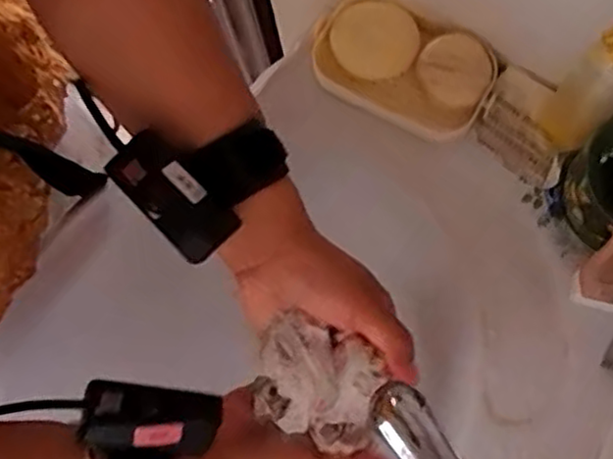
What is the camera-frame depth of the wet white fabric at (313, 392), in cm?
40.9
